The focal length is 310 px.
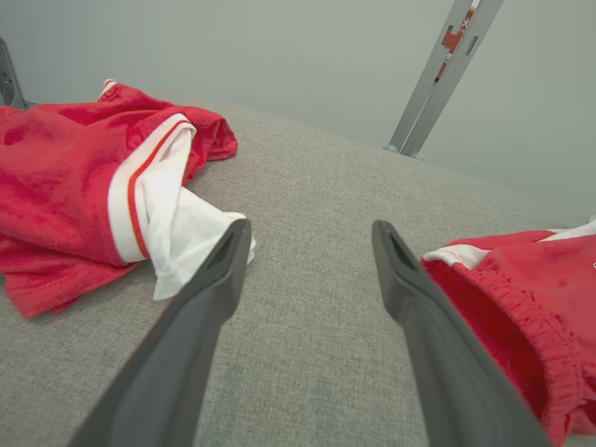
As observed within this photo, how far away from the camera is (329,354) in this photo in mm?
180

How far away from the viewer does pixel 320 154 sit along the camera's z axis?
0.34m

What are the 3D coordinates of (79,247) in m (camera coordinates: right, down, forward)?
(-0.114, 0.012, 0.157)

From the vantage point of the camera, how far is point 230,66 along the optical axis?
666mm

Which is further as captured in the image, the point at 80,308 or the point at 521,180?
the point at 521,180

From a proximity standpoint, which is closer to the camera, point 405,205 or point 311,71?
point 405,205

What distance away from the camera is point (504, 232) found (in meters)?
0.30

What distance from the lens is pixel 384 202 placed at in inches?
11.63

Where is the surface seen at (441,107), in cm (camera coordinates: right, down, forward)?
(31.1, -25.4, 64.1)

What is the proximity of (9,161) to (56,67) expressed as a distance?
813 millimetres

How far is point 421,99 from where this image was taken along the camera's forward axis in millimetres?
640

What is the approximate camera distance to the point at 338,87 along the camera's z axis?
2.149 ft

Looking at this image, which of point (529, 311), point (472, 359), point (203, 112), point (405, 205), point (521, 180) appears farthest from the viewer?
point (521, 180)

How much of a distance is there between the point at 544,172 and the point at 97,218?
871 millimetres

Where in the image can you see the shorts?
[588, 323]

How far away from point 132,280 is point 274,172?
0.16m

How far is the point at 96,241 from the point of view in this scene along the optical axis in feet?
0.52

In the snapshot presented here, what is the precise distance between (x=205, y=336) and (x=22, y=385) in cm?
14.2
